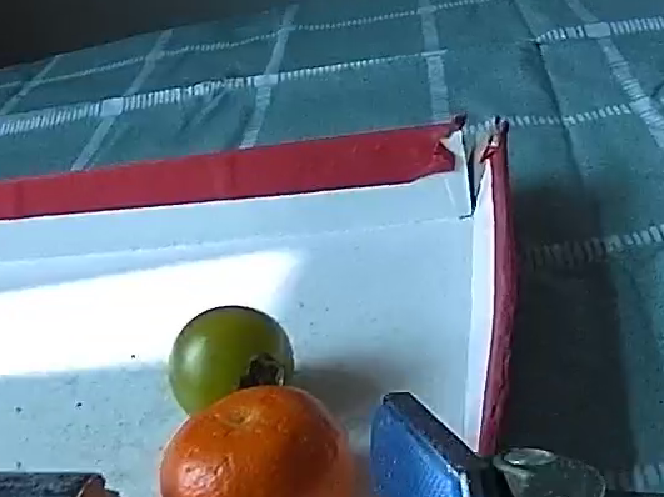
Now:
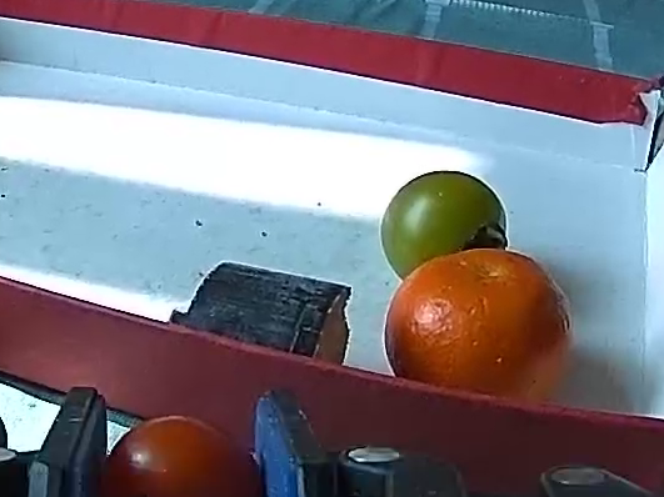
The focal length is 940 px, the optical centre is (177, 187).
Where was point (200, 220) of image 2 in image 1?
[20, 405]
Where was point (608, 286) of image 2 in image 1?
[427, 368]
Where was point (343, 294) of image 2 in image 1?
[92, 482]
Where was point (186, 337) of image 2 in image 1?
out of view
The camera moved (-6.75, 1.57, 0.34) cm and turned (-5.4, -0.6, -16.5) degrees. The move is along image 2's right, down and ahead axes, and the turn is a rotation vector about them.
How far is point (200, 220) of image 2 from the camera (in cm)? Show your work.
Match in image 1: (20, 405)
Lens distortion: too large to triangulate
Depth by eye ≈ 28.9 cm
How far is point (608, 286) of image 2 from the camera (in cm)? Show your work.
Match in image 1: (427, 368)
Lens distortion: too large to triangulate
Depth by eye ≈ 25.4 cm
